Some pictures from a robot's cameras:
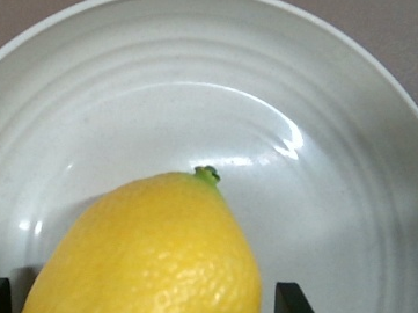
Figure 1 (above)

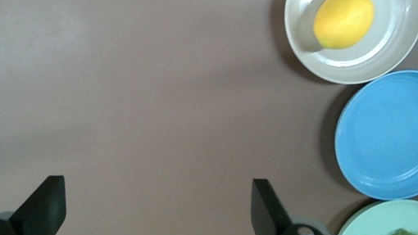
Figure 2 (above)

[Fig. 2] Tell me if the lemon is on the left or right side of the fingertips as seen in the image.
right
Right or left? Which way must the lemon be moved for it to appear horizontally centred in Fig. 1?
right
